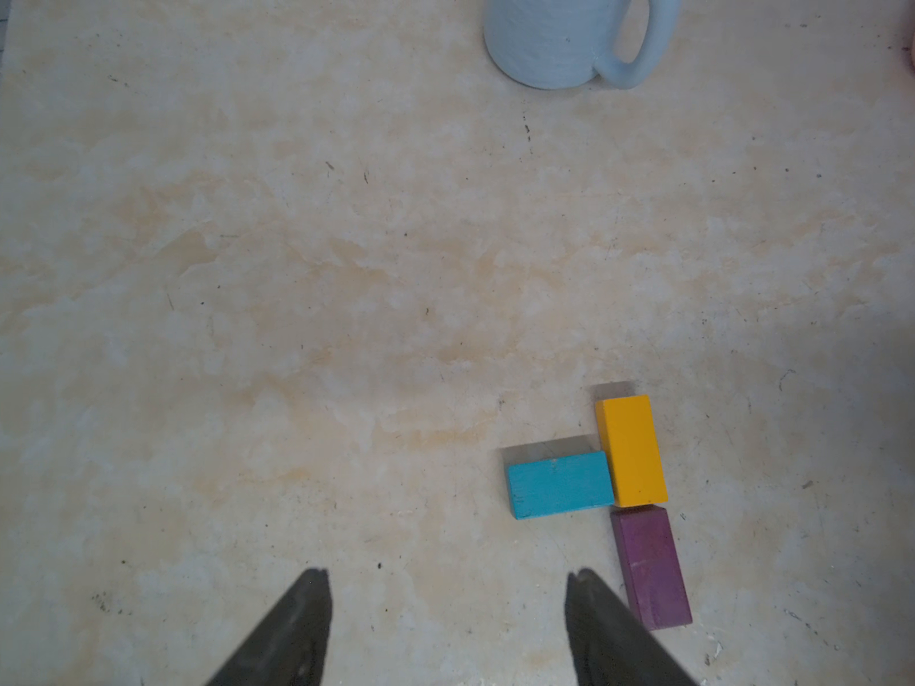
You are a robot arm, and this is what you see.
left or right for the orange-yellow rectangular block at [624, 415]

Right, no doubt.

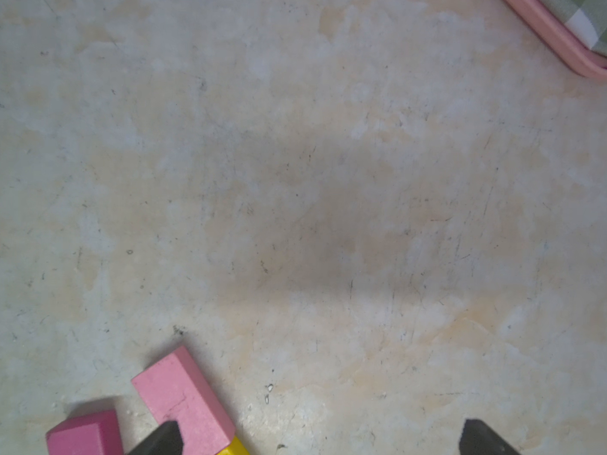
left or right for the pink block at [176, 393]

Left, no doubt.

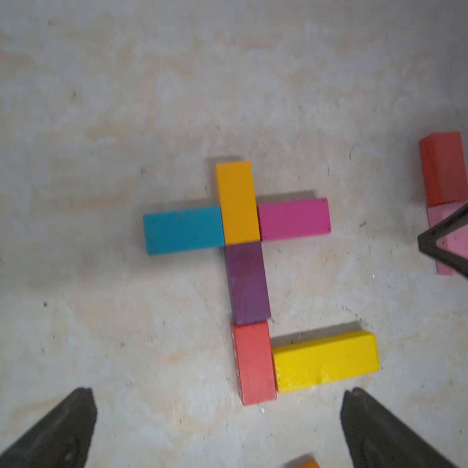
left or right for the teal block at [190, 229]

Left, no doubt.

